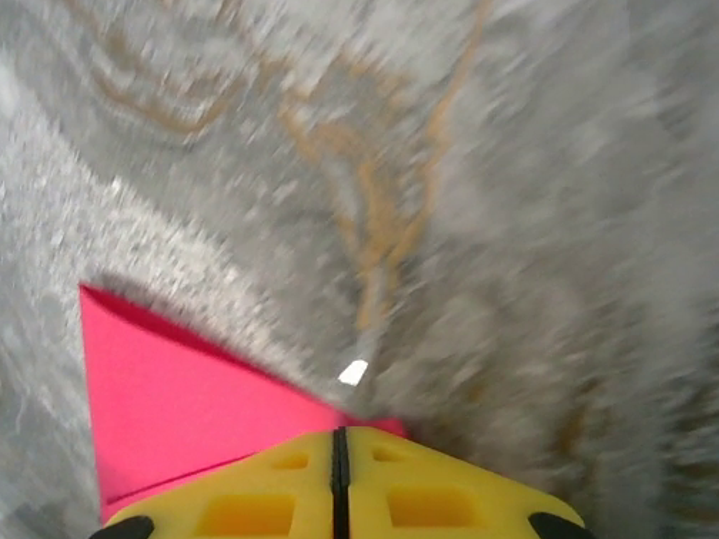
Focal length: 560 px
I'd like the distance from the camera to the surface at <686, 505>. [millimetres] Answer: Around 70 millimetres
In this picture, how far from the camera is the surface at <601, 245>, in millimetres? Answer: Around 65 millimetres
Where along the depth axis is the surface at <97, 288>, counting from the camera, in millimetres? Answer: Around 119 millimetres
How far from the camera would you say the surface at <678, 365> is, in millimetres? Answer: Around 65 millimetres
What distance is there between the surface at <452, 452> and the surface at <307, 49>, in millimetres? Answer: Around 63 millimetres
